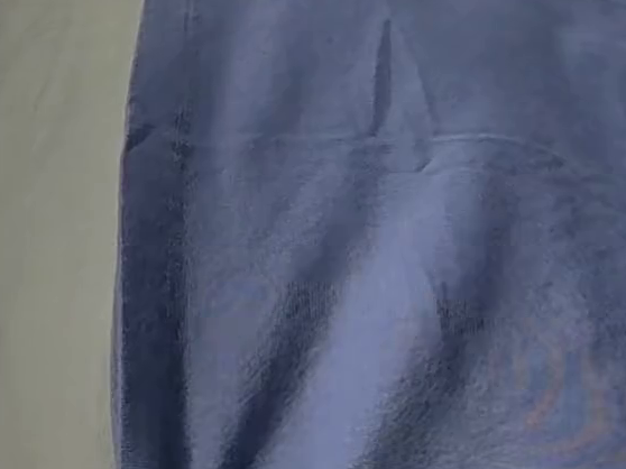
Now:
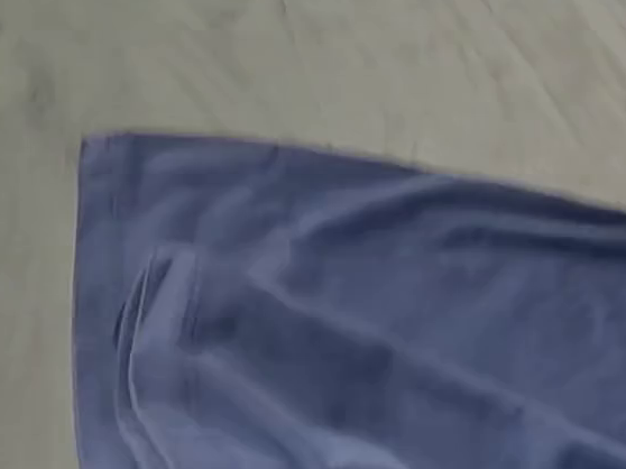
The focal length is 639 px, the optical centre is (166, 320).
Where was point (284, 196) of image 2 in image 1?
out of view
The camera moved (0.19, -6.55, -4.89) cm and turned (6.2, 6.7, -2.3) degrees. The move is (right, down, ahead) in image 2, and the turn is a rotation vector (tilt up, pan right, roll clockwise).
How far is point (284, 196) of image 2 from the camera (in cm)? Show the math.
Match in image 1: out of view, so can't triangulate
Estimated depth ≈ 30.9 cm
